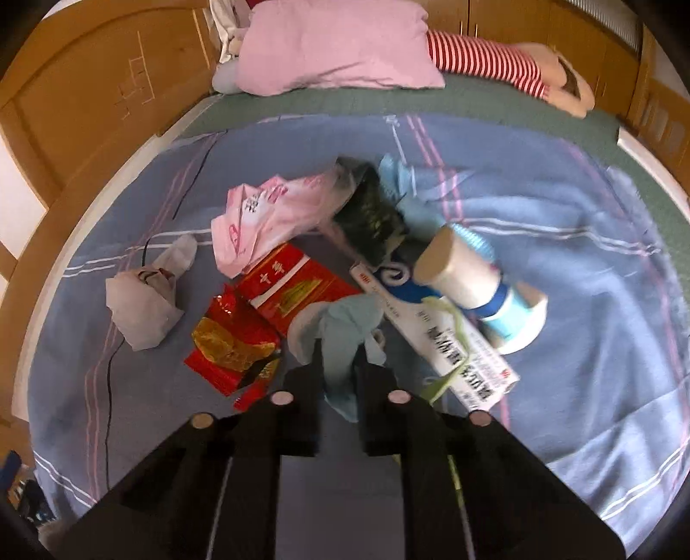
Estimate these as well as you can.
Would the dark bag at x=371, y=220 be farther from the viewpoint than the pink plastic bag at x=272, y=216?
No.

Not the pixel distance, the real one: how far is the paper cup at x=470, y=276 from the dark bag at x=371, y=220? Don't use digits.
Seventy millimetres.

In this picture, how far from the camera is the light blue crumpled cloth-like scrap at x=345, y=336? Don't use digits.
One hundred fourteen millimetres.

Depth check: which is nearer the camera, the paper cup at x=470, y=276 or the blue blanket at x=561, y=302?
The paper cup.

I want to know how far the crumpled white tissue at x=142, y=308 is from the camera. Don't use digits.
One hundred fifty-five millimetres.

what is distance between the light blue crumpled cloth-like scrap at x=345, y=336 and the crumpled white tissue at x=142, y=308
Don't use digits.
One hundred fifty-four millimetres.

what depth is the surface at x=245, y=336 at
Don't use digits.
One hundred seventy-one millimetres.

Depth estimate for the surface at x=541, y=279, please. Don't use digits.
One hundred ninety-two millimetres.

